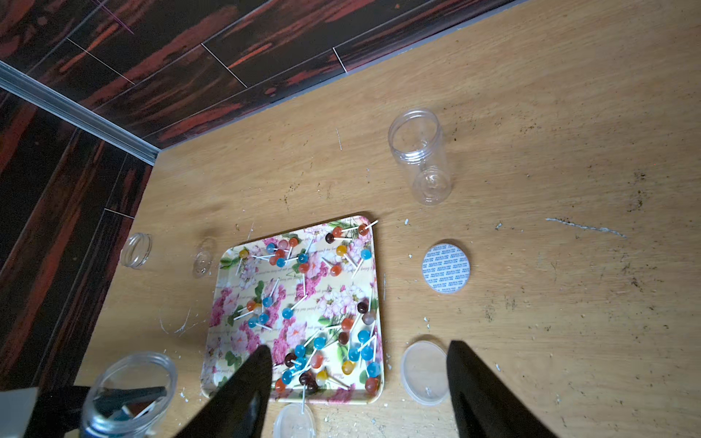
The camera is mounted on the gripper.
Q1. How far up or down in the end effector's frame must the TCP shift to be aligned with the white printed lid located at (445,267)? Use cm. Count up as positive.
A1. -8.7

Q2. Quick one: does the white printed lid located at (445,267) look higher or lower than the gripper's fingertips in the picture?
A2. higher

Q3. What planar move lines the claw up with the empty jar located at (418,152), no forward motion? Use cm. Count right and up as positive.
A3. (5.8, 3.5)

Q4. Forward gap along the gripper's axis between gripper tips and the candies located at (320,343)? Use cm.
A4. 15.2

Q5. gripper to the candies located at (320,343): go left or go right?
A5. left

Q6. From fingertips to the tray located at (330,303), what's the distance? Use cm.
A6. 25.2

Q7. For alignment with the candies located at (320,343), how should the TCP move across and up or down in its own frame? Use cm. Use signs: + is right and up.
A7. (-4.7, -18.9)

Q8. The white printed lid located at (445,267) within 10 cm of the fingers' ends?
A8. no

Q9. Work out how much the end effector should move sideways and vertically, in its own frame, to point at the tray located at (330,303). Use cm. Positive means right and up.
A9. (-3.6, -16.3)

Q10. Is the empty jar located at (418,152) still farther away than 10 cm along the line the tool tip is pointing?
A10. yes

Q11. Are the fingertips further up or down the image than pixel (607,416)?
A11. up

